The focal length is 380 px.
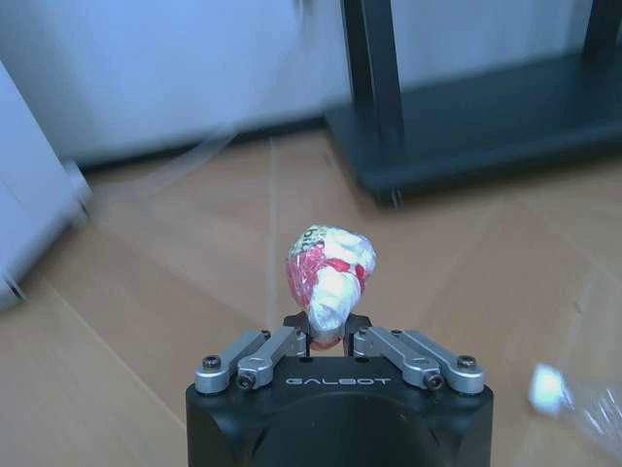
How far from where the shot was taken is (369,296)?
1.610 ft

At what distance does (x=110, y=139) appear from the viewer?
0.96m

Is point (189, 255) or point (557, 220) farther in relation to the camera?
point (189, 255)

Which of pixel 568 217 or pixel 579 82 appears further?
pixel 579 82

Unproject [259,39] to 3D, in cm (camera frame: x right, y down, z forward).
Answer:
(-10.6, -44.7, 85.6)

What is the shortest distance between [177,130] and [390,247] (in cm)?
66.4

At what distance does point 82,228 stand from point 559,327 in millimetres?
859

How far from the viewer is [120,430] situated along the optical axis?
0.40 m

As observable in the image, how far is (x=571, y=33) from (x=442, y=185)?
0.66 meters

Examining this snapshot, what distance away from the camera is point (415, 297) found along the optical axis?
476mm

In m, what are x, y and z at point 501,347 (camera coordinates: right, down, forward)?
(0.205, 0.117, 0.397)

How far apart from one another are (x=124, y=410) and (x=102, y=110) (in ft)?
2.53

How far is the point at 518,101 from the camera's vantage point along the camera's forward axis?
2.346 feet

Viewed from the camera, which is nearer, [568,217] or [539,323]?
[539,323]

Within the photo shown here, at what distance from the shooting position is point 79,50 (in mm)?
846

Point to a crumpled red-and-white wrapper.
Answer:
[328,274]

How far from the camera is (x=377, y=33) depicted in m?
0.59

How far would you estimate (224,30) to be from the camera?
843 millimetres
